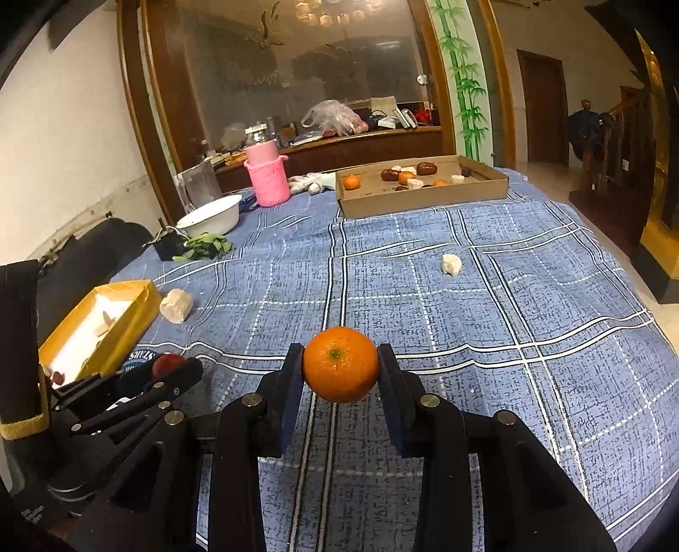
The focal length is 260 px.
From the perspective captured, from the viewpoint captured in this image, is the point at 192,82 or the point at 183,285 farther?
the point at 192,82

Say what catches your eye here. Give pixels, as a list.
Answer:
- white bowl [210, 217]

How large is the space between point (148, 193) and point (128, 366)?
5.219 ft

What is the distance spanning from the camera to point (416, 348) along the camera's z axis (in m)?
0.183

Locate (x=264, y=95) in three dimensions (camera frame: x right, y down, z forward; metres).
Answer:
(-0.332, -0.853, 0.928)

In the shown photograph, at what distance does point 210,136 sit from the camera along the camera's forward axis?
111.5 centimetres

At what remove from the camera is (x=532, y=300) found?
0.179 m

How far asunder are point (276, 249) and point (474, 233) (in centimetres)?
26.3

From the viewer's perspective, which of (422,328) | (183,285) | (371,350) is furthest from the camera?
(183,285)

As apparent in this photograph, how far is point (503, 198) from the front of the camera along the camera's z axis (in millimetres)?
368

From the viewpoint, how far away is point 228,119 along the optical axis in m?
1.038

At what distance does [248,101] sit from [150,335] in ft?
3.851

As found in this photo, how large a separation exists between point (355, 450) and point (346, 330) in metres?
0.079

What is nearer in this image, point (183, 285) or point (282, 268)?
point (282, 268)

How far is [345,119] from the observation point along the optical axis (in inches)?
31.35

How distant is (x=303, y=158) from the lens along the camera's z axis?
0.875m

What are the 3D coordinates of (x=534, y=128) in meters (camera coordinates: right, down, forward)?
(2.986, -2.340, 2.576)

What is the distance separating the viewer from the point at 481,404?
13.2cm
